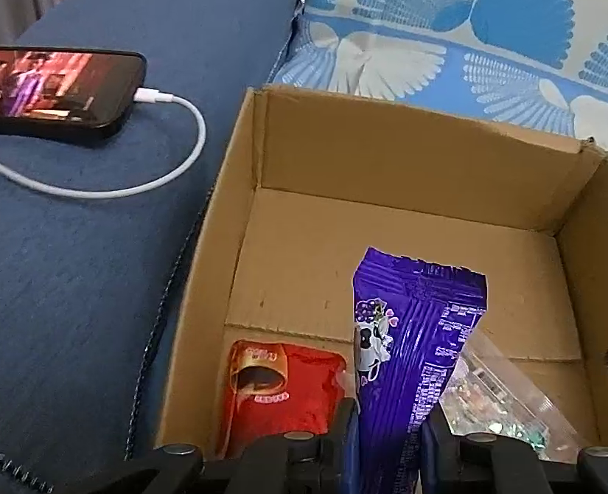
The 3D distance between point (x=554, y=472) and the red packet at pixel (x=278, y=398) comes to 26.5 cm.
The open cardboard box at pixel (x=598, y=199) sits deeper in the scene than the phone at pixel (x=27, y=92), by 9.0 cm.
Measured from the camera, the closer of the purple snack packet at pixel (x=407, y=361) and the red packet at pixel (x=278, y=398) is the purple snack packet.
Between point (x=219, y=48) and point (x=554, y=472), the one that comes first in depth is point (x=554, y=472).
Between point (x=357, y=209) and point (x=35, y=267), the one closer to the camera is point (x=35, y=267).
